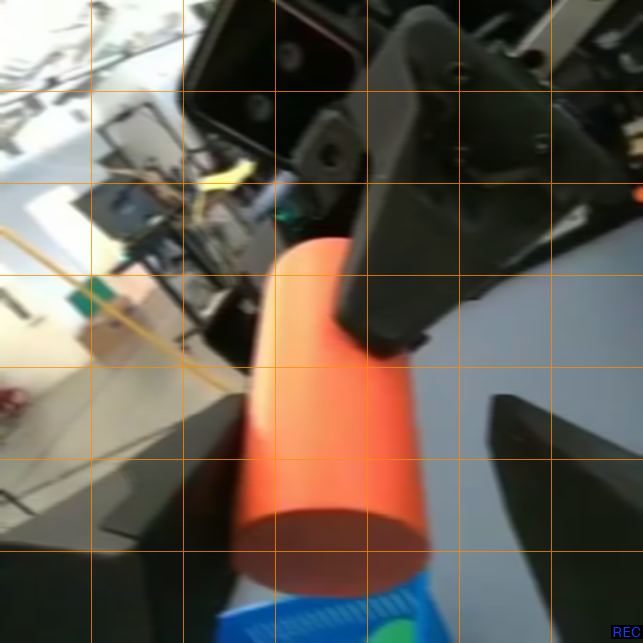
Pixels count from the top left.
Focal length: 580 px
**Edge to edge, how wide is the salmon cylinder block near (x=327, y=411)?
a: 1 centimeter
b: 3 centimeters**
b

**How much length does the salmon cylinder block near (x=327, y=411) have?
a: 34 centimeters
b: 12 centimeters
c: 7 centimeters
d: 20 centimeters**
c

